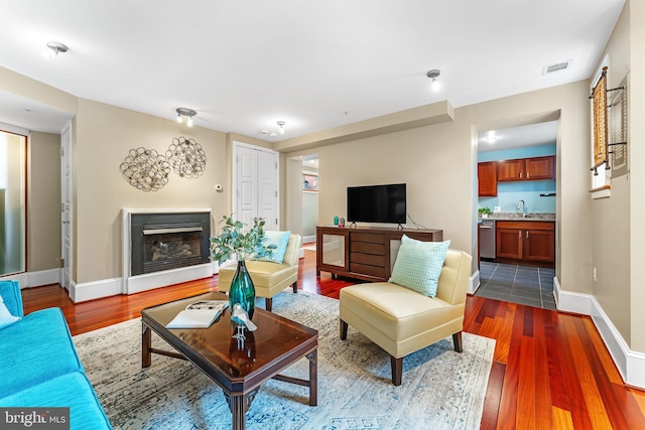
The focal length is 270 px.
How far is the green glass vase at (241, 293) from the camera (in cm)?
167.9
